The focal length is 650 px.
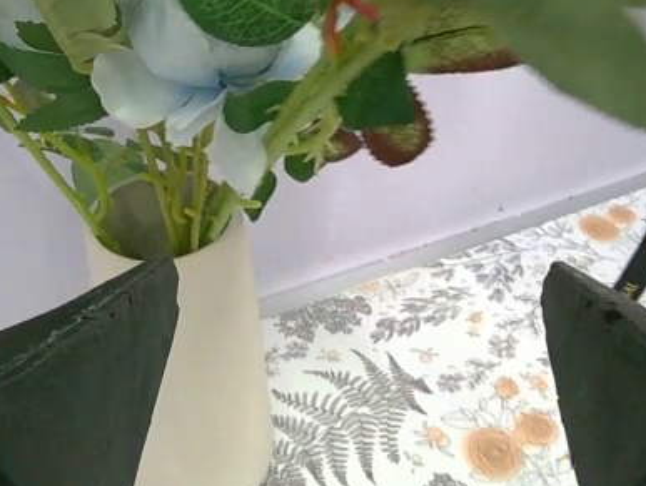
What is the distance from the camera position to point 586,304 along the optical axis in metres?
0.12

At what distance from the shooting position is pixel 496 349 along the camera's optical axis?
0.53 meters

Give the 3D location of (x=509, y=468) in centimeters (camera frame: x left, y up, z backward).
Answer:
(-13.0, -15.6, -45.6)

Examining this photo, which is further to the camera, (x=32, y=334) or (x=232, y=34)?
(x=232, y=34)

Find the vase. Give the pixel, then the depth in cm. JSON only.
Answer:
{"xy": [202, 371], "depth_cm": 33.5}

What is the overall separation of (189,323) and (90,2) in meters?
0.18

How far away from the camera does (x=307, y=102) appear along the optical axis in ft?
0.56

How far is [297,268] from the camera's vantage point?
0.57m

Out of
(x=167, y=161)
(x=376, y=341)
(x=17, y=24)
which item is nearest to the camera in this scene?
(x=17, y=24)

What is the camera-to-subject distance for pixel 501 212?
0.66m

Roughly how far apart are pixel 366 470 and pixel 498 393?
0.398ft

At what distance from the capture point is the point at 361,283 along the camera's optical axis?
58.2 cm

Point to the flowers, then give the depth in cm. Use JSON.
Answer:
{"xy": [169, 4], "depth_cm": 16.3}

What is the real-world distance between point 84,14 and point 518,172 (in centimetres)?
53.3

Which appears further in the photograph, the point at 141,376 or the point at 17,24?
the point at 17,24

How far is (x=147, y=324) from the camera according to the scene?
0.441ft

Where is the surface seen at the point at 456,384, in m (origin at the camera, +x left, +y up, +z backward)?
(-0.103, -0.109, -0.505)

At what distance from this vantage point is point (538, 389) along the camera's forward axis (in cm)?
50.4

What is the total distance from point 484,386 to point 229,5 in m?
0.41
